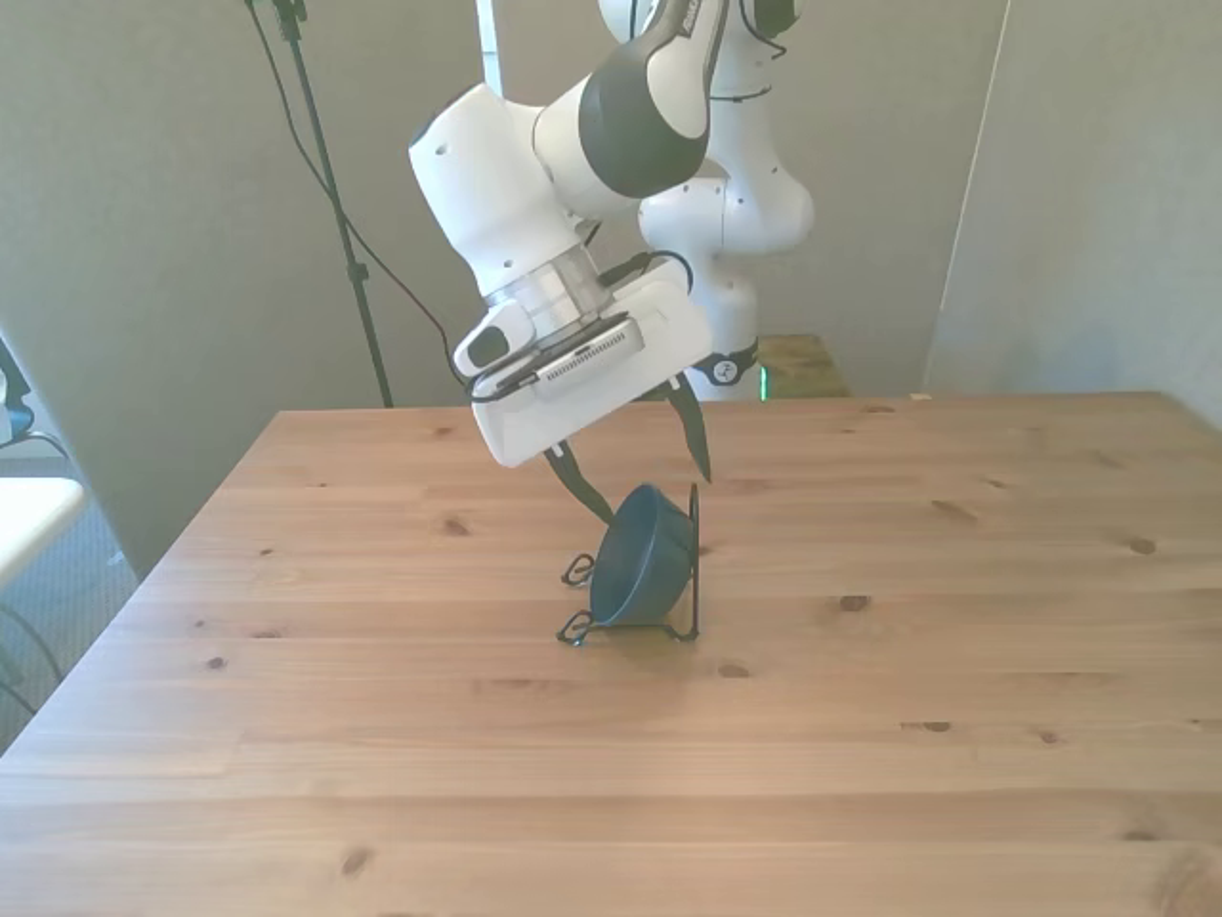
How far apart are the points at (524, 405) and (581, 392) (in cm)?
4.6
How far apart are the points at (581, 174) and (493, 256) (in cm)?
8.8
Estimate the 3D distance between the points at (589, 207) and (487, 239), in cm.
9.0
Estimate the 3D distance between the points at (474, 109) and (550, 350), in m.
0.17
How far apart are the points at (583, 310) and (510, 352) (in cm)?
6.2
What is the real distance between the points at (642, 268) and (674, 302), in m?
0.04
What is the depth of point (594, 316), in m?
0.58
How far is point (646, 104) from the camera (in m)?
0.50
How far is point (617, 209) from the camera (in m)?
0.57
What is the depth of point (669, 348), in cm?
58.9
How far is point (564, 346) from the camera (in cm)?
56.4
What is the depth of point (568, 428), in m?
0.59
